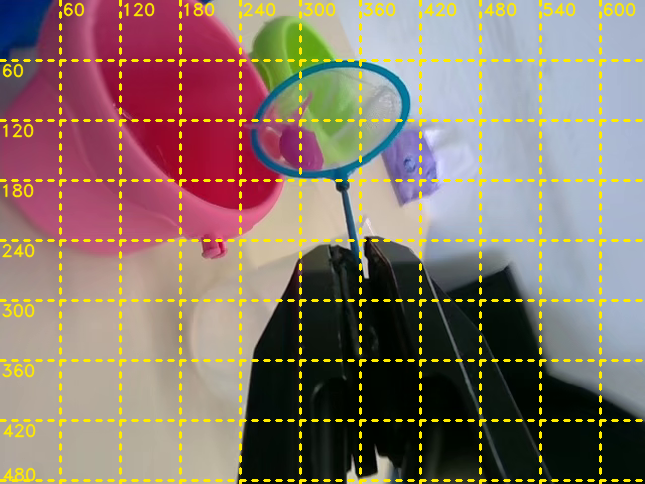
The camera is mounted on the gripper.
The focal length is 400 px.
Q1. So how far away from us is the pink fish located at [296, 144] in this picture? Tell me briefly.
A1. Roughly 182 millimeters.

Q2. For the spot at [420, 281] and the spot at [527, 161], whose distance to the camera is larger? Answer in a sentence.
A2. The spot at [527, 161] is further away.

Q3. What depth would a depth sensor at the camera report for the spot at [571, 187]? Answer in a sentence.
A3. Its depth is about 738 millimeters.

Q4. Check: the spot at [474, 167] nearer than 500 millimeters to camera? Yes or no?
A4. No.

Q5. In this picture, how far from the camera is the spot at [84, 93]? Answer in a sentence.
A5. It's roughly 135 millimeters from the lens.

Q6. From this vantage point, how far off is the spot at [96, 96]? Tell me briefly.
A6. Somewhere near 135 millimeters.

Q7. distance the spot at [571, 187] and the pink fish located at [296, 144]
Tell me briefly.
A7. Estimated: 739 millimeters.

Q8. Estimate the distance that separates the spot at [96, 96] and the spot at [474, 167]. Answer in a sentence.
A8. They're about 785 millimeters apart.

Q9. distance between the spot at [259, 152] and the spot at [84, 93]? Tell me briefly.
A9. Roughly 71 millimeters in a straight line.

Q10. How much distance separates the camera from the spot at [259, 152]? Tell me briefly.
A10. Approximately 180 millimeters.

